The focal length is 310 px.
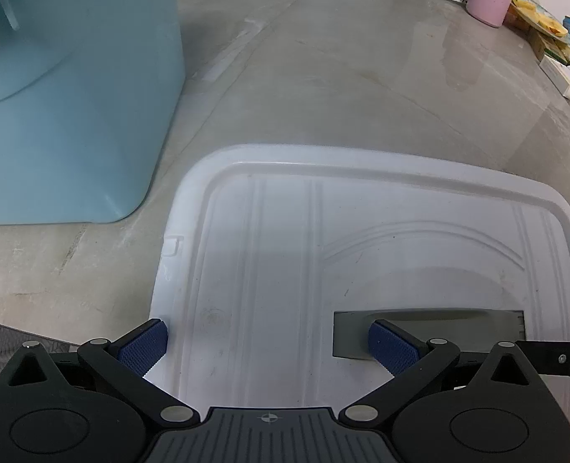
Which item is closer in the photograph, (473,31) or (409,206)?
(409,206)

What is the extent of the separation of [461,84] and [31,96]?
36.5 cm

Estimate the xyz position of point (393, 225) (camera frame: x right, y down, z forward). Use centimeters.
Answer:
(6.3, -0.4, 17.4)

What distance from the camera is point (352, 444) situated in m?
0.049

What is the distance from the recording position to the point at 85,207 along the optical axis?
0.164m

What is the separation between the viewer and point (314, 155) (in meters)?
0.188

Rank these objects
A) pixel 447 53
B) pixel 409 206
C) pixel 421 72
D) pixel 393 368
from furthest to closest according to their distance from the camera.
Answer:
pixel 447 53 > pixel 421 72 > pixel 409 206 > pixel 393 368

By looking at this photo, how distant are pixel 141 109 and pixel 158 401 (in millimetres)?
165

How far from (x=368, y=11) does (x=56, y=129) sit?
1.414 feet

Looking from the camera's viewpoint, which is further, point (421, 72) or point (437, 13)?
point (437, 13)

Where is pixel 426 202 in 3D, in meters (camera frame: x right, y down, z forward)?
(0.089, -0.019, 0.183)

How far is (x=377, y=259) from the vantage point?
16.4 cm

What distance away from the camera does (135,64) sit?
14.6cm

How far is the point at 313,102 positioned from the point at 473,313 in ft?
0.633

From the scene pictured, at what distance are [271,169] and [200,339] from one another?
10.5 cm

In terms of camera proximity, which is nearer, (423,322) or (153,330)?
(153,330)

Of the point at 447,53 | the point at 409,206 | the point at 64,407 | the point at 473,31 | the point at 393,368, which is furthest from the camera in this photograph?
the point at 473,31

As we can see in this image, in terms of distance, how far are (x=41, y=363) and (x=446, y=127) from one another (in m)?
0.301

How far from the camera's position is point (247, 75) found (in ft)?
0.849

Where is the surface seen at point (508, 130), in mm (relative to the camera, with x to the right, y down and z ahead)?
(227, -106, 246)

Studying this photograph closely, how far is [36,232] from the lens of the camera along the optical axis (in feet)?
0.595

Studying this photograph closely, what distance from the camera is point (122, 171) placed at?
0.522ft

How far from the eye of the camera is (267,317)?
0.492ft
